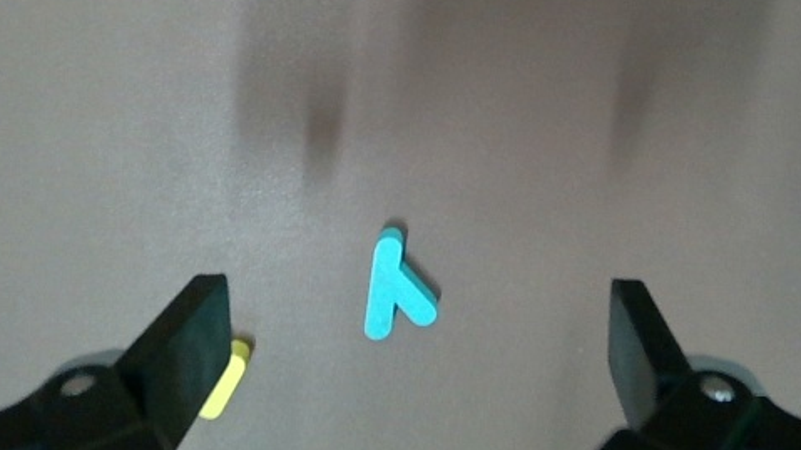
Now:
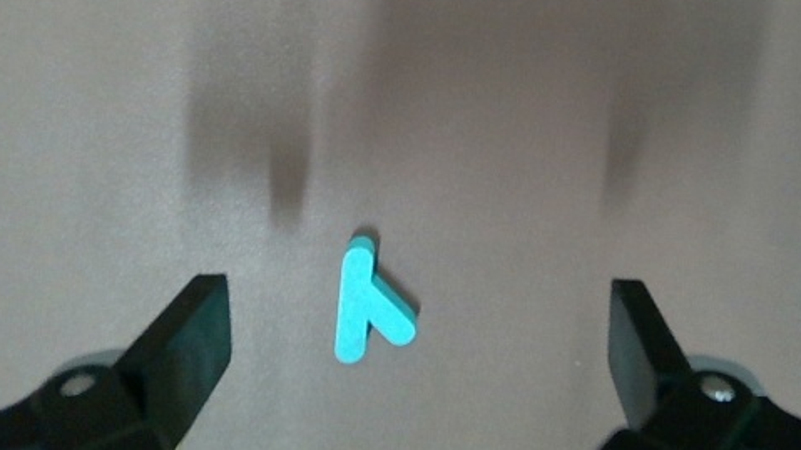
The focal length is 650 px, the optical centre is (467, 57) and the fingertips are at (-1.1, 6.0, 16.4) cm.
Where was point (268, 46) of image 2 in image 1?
[312, 21]
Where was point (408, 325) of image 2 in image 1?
[430, 308]
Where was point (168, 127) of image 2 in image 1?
[220, 104]
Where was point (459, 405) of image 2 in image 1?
[472, 386]
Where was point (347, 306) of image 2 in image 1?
[376, 289]
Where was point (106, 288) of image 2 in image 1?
[164, 264]
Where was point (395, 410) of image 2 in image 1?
[415, 384]
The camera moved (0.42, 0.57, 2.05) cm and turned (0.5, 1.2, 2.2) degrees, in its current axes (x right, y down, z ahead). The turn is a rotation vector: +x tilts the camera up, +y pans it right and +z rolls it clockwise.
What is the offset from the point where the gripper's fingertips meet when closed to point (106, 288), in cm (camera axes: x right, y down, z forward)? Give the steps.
Same point in image 1: (164, 264)
Lens distortion: small
With the camera's turn undone = (164, 264) rotated by (-0.5, -1.2, -2.2) degrees = (155, 284)
Shift in x = 155 - 106 = 49 px
Pixels from centre = 155 - 467 = -312 px
Depth = (focal length * move right - pixels from centre * move ahead) / shift = (650 * 0.42 - (-312) * 2.05) / 49 = (273 - (-639.6)) / 49 = 912.6 / 49 = 18.6 cm
Right of the camera: about -10.5 cm
Down from the camera: about 6.7 cm
Offset = (right, down, depth) - fingertips = (-10.5, 6.7, 18.6) - (-1.1, 6.0, 16.4) = (-9.4, 0.7, 2.2) cm
Between the fingers? no
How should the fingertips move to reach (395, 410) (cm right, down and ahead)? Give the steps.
Same point in image 1: (415, 384)
Lens distortion: small
With the camera's turn undone = (415, 384) rotated by (-0.5, -1.2, -2.2) degrees = (414, 394)
Shift in x = 414 - 395 = 19 px
Pixels from centre = 414 - 467 = -53 px
Depth = (focal length * move right - pixels from centre * move ahead) / shift = (650 * 0.42 - (-53) * 2.05) / 19 = (273 - (-108.65)) / 19 = 381.65 / 19 = 20.1 cm
Right of the camera = (x - centre x) * depth / focal length = (395 - 467) * 20.1 / 650 = -2.2 cm
Down from the camera = (y - centre y) * depth / focal length = (410 - 57) * 20.1 / 650 = 10.9 cm
Offset = (right, down, depth) - fingertips = (-2.2, 10.9, 20.1) - (-1.1, 6.0, 16.4) = (-1.1, 4.9, 3.7) cm
Between the fingers? no
